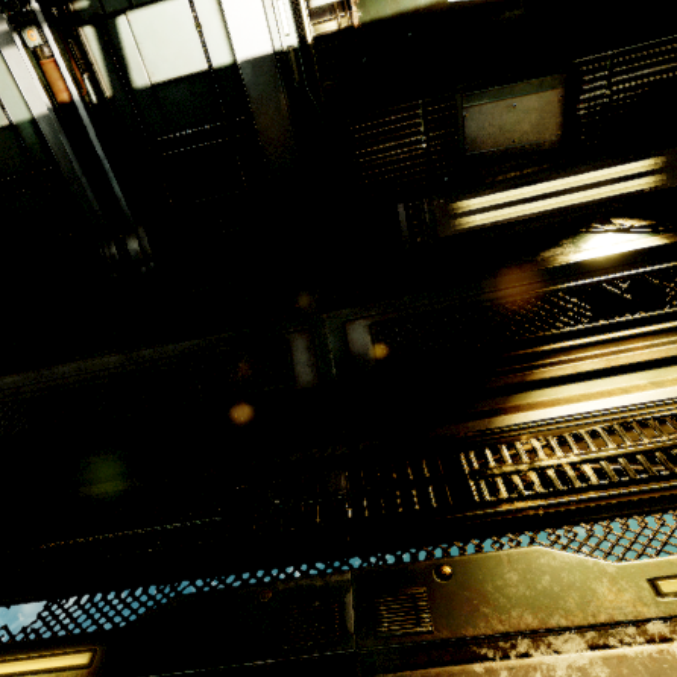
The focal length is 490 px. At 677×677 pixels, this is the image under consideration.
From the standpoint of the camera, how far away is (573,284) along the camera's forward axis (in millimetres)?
3060

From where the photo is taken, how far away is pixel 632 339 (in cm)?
294

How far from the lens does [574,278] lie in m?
3.07

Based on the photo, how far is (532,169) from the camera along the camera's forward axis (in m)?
3.57

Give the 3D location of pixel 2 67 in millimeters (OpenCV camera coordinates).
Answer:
(-2723, -2160, 4032)

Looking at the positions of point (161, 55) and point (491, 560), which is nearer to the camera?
point (491, 560)

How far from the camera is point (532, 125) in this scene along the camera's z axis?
138 inches

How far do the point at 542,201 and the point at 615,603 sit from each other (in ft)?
8.78

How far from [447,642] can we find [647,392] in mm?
1758

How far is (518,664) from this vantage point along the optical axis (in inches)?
64.3

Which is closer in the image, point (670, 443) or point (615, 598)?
point (615, 598)

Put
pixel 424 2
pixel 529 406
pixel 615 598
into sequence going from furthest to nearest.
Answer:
1. pixel 424 2
2. pixel 529 406
3. pixel 615 598

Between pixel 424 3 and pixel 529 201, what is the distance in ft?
5.64

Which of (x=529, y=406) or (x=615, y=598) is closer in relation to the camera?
(x=615, y=598)

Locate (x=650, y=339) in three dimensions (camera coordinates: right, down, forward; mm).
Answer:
(1828, 27, 2932)

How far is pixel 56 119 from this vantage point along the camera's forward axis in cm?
403

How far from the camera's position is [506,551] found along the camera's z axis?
6.41ft

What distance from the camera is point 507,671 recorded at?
1.62 m

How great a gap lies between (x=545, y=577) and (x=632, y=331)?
5.71ft

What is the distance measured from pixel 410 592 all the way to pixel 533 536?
24.9 inches

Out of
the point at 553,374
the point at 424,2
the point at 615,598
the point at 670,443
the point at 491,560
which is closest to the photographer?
the point at 615,598

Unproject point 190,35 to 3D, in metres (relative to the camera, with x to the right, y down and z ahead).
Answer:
(-1.17, -2.34, 3.99)

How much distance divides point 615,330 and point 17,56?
484 cm
